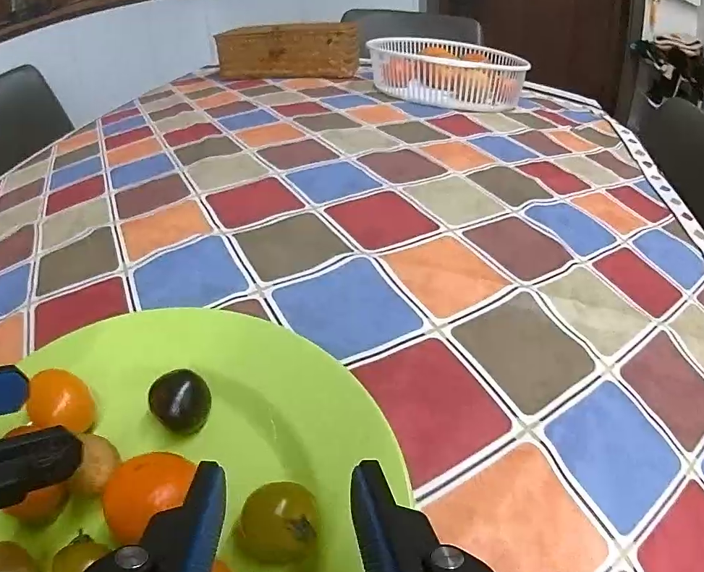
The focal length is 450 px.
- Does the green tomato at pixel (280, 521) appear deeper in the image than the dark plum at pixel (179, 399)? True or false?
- False
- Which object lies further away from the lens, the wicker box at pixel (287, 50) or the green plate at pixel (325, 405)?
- The wicker box
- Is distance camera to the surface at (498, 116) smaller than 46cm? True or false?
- False
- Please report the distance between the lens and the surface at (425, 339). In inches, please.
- 9.3in
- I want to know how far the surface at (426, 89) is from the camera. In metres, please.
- 0.612m
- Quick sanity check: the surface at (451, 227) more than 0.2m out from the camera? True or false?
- True
